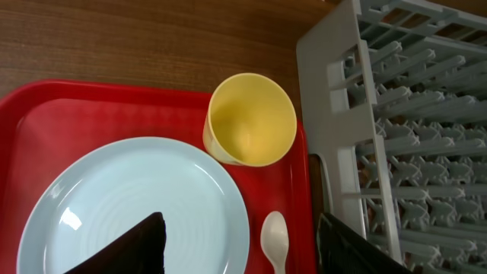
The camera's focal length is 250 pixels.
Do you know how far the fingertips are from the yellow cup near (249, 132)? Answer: roughly 17.6 centimetres
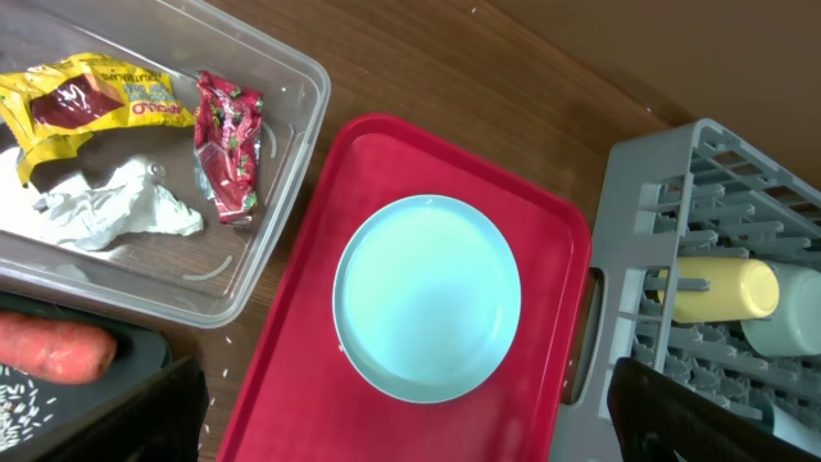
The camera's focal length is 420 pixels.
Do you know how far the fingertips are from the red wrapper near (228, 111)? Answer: roughly 30.3 centimetres
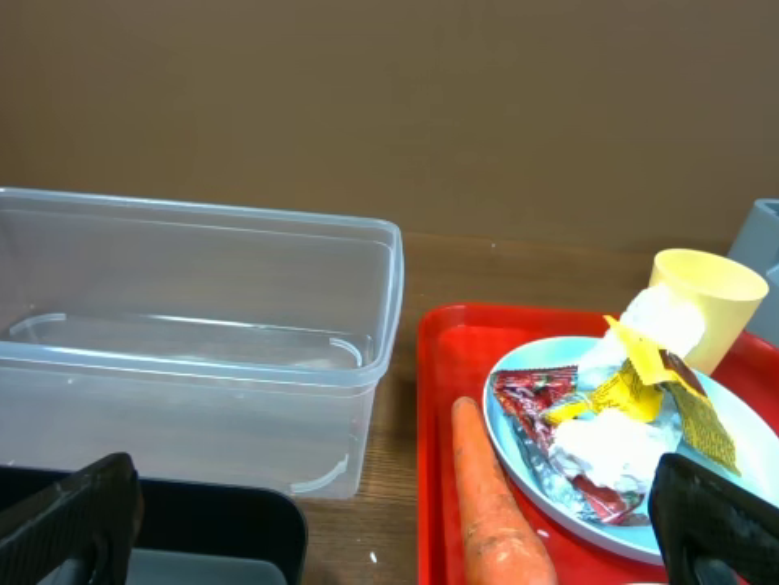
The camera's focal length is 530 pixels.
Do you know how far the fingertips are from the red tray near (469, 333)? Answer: roughly 35.0 centimetres
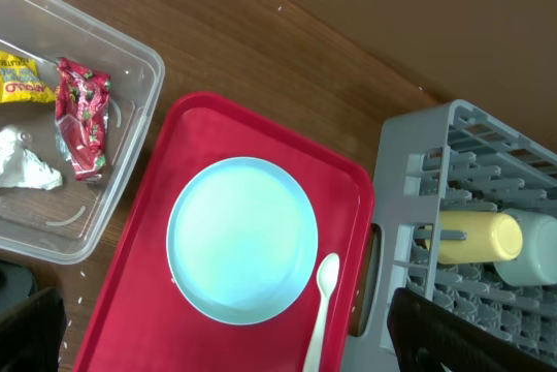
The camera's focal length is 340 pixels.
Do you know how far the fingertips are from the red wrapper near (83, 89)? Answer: roughly 30.4 centimetres
